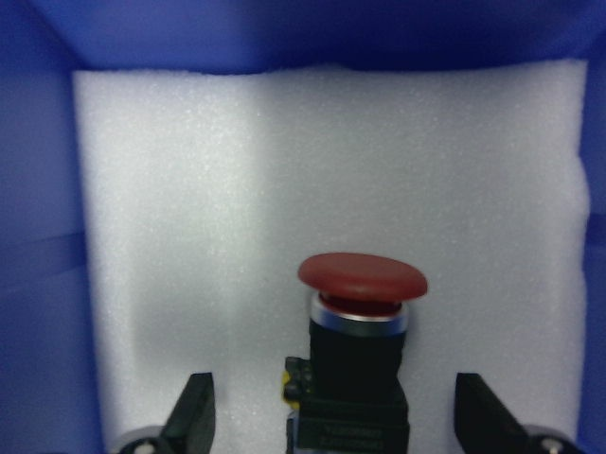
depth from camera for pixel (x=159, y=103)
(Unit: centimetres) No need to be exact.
15
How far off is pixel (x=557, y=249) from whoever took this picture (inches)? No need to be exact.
6
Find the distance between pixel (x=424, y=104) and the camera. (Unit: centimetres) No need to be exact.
15
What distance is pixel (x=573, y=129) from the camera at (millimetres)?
149
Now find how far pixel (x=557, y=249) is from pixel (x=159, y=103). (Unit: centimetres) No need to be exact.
15
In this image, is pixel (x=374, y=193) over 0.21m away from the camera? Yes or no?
no
